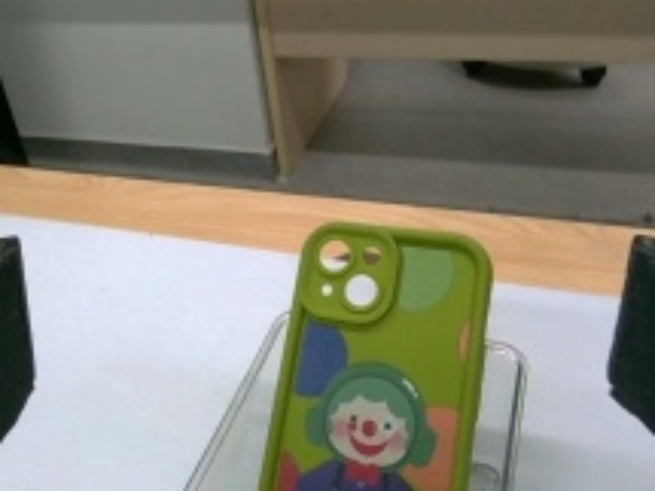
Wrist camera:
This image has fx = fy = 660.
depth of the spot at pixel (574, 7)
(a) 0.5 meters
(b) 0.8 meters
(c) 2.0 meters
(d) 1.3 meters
(d)
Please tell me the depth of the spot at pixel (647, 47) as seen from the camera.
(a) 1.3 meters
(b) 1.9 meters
(a)
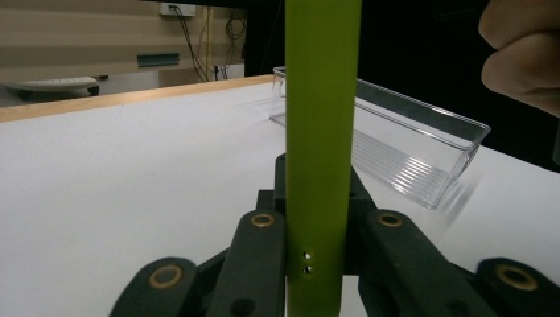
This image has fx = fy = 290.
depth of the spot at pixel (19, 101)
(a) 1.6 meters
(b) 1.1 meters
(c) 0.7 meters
(a)
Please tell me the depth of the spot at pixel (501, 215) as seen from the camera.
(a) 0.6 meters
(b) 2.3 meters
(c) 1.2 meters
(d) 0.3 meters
(d)
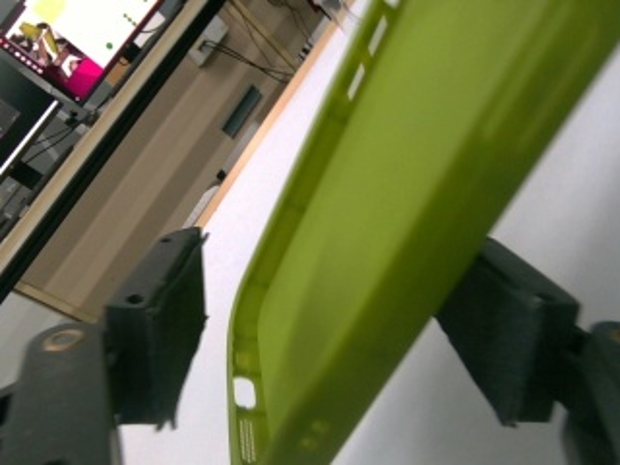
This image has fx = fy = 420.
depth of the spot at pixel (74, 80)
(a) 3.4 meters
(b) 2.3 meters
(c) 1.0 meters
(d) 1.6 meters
(d)
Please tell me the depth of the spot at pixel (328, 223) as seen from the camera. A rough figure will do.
0.1 meters
